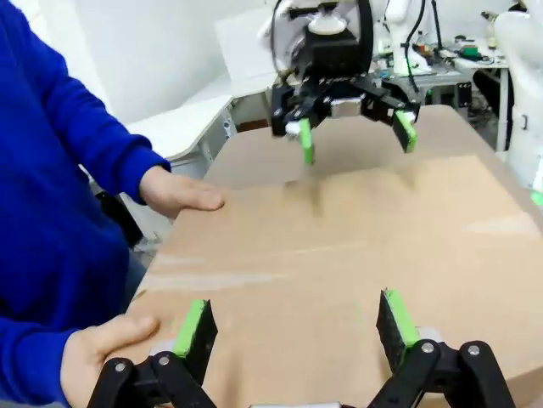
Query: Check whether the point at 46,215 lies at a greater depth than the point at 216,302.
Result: yes
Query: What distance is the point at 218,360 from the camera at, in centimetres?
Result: ~17.9 cm
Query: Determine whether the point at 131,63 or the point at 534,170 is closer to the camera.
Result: the point at 534,170
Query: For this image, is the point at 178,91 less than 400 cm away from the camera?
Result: yes
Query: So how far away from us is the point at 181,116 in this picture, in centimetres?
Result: ~117.6 cm
